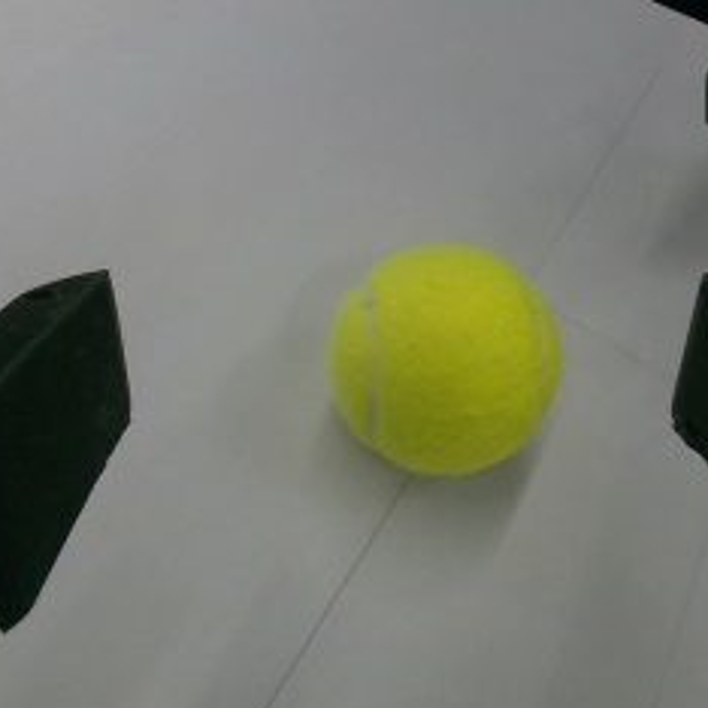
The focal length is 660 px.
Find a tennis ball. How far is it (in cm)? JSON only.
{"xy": [446, 340], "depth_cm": 16.3}
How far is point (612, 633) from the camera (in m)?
0.19
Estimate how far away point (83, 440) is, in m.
0.09
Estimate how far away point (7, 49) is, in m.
0.29
